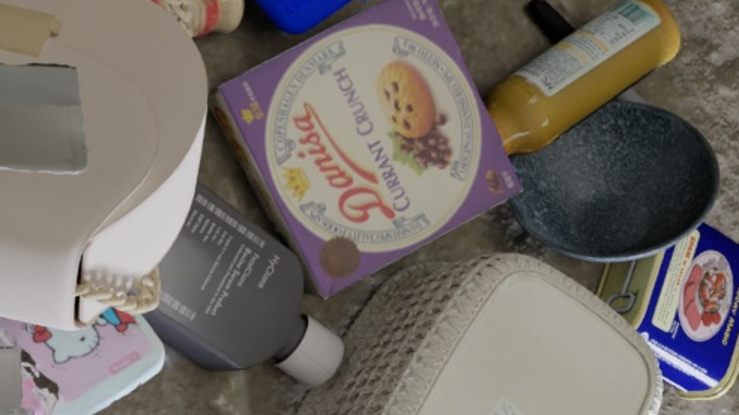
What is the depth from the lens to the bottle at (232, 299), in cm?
80.9
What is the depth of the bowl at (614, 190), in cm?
92.8
